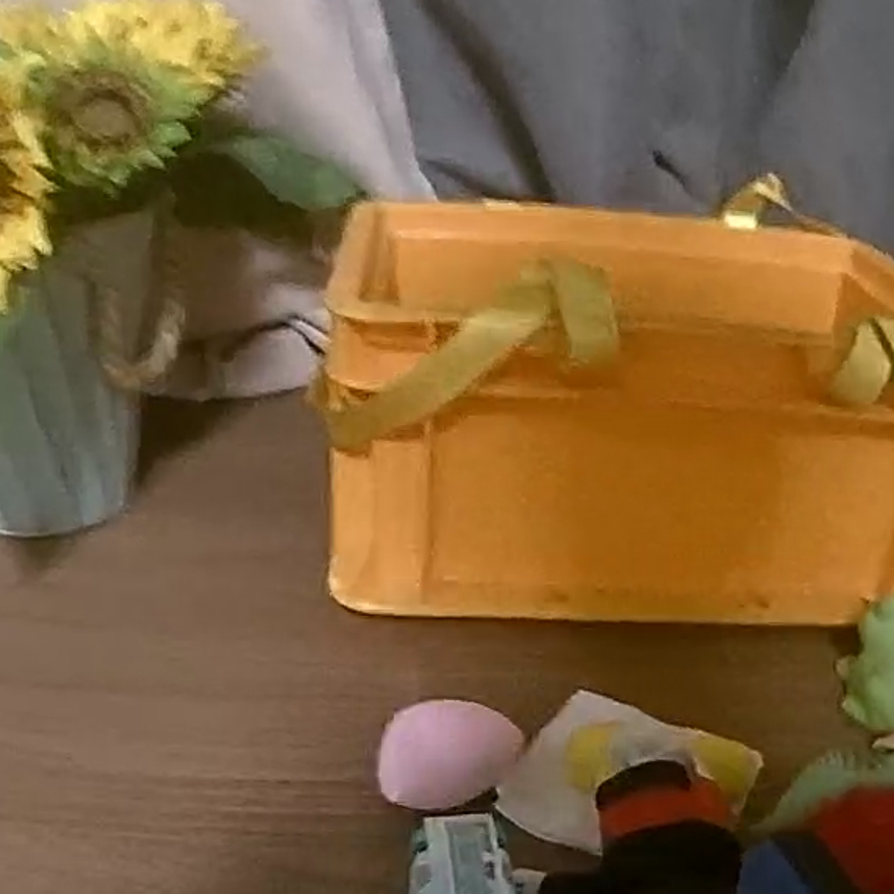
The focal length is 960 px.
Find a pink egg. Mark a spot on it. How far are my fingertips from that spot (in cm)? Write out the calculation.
Where the fingertips would meet: at (355, 815), depth ≈ 13.1 cm
Pink egg: at (443, 749), depth ≈ 31.7 cm
Forward = object depth - fingertip depth = 31.7 - 13.1 = 18.6 cm
Right of the fingertips ≈ 2.9 cm
Down from the fingertips ≈ 2.7 cm
Total distance = sqrt(forward^2 + right^2 + down^2) = sqrt(18.6^2 + 2.9^2 + 2.7^2) = 19.0 cm
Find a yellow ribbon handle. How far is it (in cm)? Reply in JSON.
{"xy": [885, 347], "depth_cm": 31.8}
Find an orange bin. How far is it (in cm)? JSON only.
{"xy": [694, 474], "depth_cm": 37.3}
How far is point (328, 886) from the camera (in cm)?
30.4
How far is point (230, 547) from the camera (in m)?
0.472
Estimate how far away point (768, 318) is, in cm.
49.0
